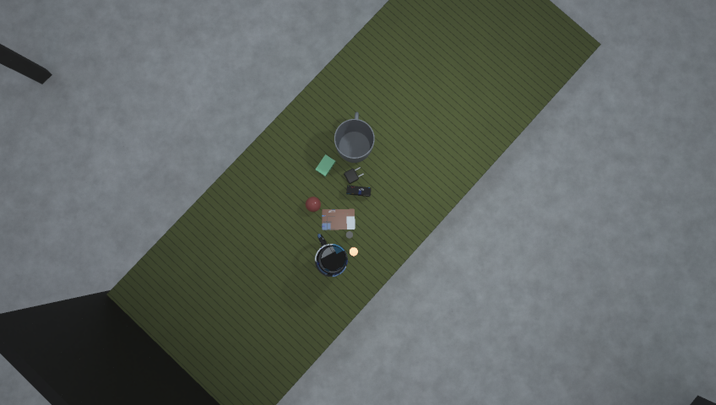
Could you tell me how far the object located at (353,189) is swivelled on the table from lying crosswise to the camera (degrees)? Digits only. 6
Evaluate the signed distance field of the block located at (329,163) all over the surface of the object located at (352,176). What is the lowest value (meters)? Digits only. 0.036
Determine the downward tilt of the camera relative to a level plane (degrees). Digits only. 85
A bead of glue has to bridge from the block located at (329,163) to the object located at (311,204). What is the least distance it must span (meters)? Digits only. 0.061
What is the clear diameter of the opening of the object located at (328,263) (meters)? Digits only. 0.072
